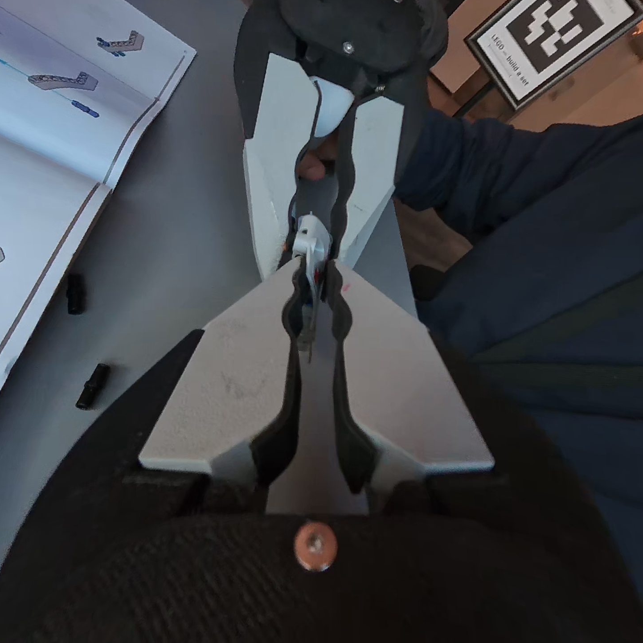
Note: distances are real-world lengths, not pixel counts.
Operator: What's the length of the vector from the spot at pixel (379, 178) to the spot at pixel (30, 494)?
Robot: 0.173 m.
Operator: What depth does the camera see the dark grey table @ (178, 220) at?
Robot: 0.191 m.
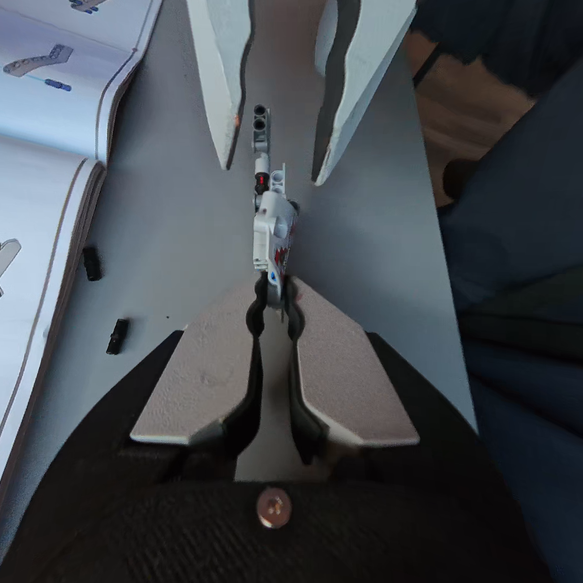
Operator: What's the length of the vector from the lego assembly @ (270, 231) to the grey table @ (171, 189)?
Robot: 0.090 m.
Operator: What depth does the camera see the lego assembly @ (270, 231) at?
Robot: 0.112 m.
